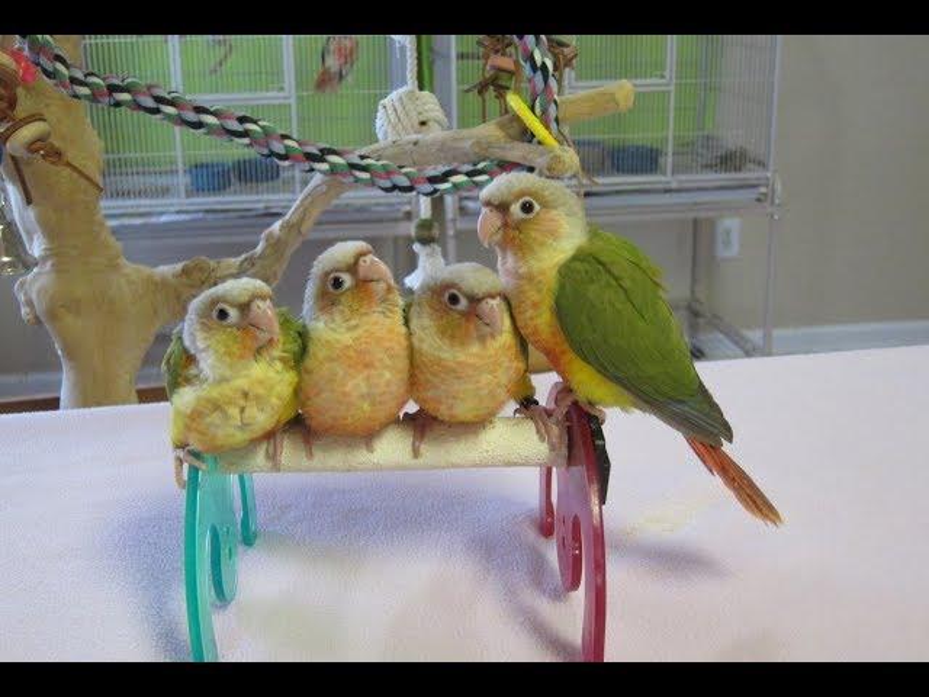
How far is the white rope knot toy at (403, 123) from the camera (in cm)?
77.4
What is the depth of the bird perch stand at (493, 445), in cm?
61.0
